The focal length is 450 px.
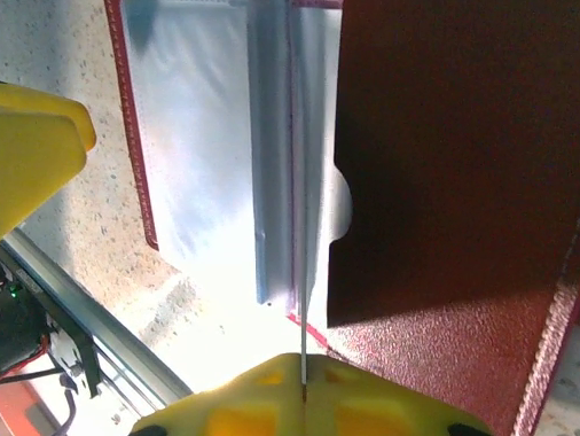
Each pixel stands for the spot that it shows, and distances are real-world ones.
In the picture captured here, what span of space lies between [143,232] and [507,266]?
0.169 meters

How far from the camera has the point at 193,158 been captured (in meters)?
0.141

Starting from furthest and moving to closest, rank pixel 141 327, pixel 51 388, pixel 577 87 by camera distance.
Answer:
pixel 51 388 > pixel 141 327 > pixel 577 87

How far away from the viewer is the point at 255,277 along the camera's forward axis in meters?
0.141

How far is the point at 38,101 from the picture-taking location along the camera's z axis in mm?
143

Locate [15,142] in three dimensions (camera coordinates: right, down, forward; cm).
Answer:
(-6.6, -1.8, 10.8)

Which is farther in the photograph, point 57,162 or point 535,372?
point 57,162

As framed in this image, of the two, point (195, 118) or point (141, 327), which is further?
point (141, 327)

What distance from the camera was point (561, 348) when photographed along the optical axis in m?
0.085

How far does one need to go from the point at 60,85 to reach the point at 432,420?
0.740ft

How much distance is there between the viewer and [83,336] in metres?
0.354

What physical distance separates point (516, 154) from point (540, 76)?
1.4 cm

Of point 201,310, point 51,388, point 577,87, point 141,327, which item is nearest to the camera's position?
point 577,87

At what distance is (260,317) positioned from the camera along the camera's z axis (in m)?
0.171

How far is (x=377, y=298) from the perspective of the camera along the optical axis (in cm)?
11.6

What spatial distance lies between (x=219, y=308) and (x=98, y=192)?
9.8 cm

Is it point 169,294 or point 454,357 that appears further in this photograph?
point 169,294

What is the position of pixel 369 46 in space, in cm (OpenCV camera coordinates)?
(1.7, -3.6, 9.3)

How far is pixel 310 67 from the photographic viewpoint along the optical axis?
0.347ft

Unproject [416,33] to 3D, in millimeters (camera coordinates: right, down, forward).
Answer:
(24, -35, 85)

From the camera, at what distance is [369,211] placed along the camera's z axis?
108 mm

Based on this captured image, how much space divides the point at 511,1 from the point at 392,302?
2.80 inches
